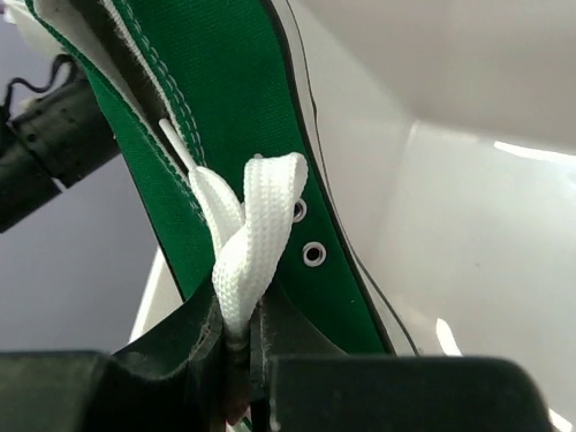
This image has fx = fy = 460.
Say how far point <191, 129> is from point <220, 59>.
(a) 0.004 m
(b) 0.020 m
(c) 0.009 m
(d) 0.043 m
b
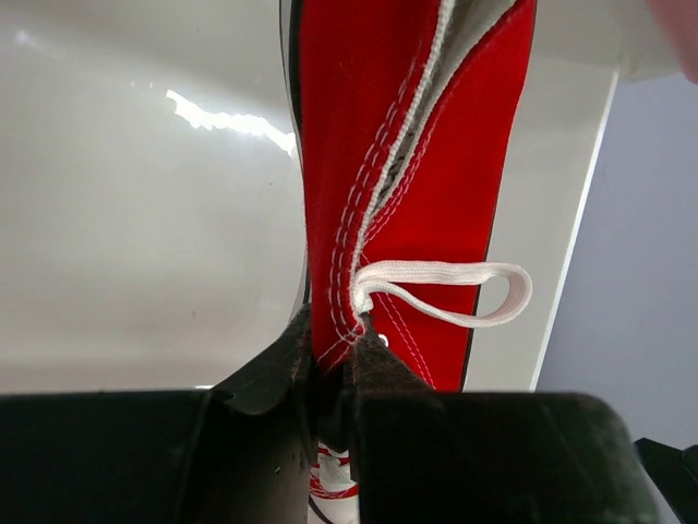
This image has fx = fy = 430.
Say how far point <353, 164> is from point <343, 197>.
0.007 m
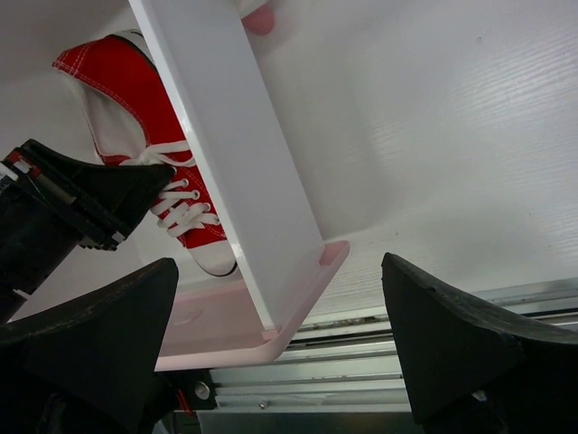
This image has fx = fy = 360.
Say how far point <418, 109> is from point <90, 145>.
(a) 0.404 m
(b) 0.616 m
a
